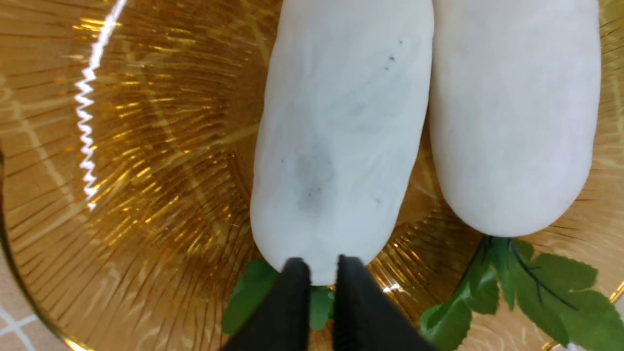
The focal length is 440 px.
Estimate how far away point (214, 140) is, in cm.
17.6
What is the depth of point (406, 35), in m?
0.129
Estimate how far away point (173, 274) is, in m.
0.182
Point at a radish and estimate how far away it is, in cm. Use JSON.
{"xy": [347, 93], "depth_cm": 12.8}
